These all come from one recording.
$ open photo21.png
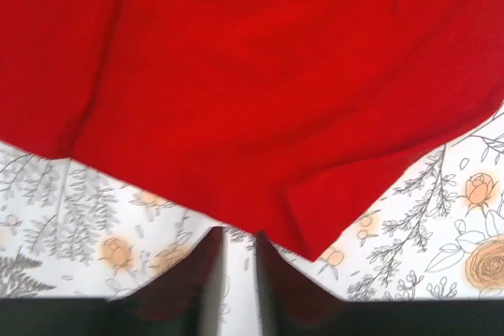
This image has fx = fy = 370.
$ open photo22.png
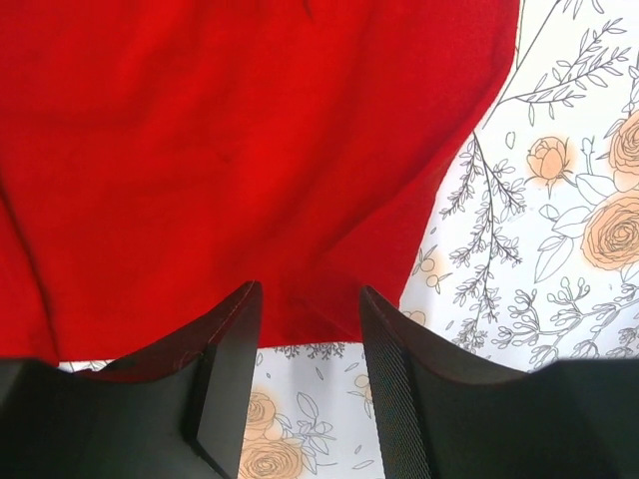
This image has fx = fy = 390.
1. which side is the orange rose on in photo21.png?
right
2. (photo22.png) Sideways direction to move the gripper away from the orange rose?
left
